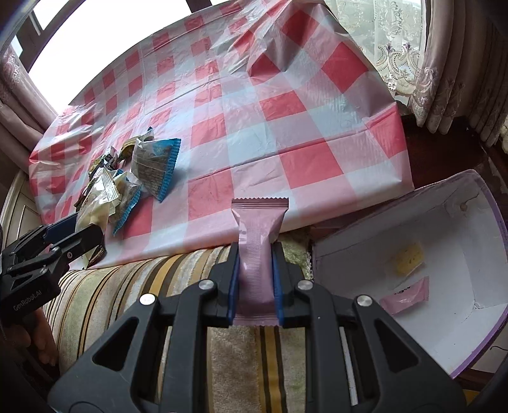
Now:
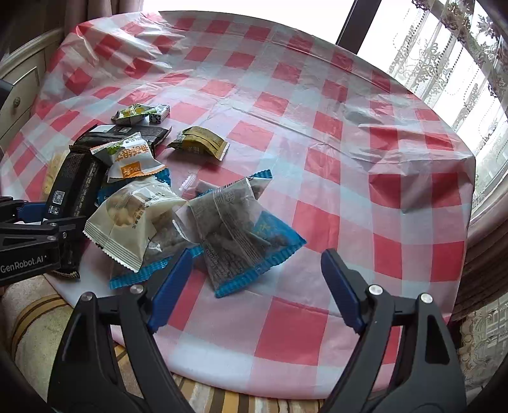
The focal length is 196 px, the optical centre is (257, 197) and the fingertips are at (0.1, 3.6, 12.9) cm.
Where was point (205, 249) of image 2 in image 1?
[143, 184]
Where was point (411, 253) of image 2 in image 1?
[308, 88]
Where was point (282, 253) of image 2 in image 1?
[172, 154]
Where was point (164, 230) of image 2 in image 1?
[125, 191]
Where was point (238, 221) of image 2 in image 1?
[144, 157]
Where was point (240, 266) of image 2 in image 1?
[160, 177]
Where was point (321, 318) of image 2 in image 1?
[225, 173]
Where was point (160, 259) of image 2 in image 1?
[128, 204]
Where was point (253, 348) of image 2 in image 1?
[186, 217]
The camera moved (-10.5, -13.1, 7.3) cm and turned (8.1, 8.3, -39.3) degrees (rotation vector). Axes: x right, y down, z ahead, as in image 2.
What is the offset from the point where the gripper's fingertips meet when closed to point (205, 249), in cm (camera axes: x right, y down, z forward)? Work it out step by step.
Match in image 1: (143, 184)
Lens distortion: too large to triangulate
Depth by eye ≈ 14.0 cm
Right of the camera ≈ -3.9 cm
Down from the camera ≈ 3.9 cm
Offset = (right, down, depth) − fingertips = (-3.9, 3.9, 14.0) − (0.1, 3.6, 12.9) = (-4.0, 0.3, 1.1) cm
Would the fingertips close on that exact spot? maybe
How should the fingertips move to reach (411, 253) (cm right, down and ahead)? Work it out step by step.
Match in image 1: (308, 88)
Lens distortion: too large to triangulate
Depth by eye ≈ 20.3 cm
Right of the camera ≈ 21.7 cm
Down from the camera ≈ 7.8 cm
Offset = (right, down, depth) − fingertips = (21.7, 7.8, 20.3) − (0.1, 3.6, 12.9) = (21.6, 4.2, 7.4) cm
Would the fingertips close on that exact spot? no
